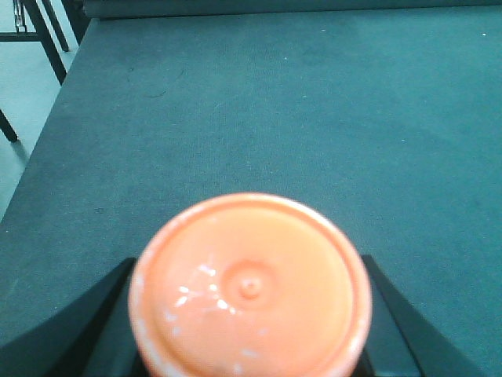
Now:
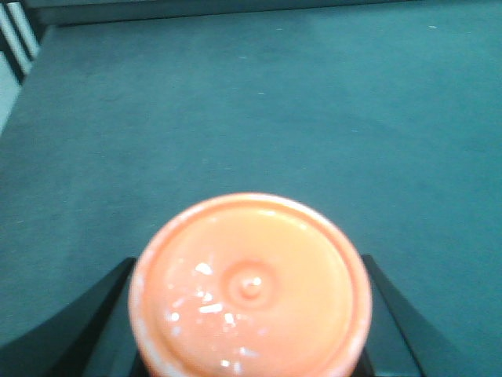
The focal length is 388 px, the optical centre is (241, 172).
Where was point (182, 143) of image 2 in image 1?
[225, 143]
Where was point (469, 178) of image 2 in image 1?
out of view
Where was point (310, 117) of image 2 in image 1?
[356, 123]
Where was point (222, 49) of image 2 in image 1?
[265, 49]
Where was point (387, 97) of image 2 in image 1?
[438, 106]
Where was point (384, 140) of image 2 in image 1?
[435, 151]
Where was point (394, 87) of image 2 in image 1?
[444, 96]
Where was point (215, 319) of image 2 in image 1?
moved
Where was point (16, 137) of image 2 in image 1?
[61, 129]
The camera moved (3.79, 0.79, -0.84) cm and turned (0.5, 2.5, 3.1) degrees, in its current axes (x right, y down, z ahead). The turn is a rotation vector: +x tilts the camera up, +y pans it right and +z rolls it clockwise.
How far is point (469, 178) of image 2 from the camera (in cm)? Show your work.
In image 1: out of view, so can't triangulate
Estimated depth ≈ 52.6 cm
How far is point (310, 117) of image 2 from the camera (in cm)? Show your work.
In image 1: (356, 123)
Lens distortion: small
With the camera's turn undone = (356, 123) rotated by (-0.5, -2.5, -3.1) degrees = (335, 121)
Parallax in x = 335 - 310 = 25 px
Pixels from centre = 335 - 241 = 94 px
Depth = (focal length · move right - pixels from centre · move ahead) / parallax = (388 · 3.79 - 94 · (-0.84)) / 25 = (1470.52 - (-78.96)) / 25 = 1549.48 / 25 = 62.0 cm
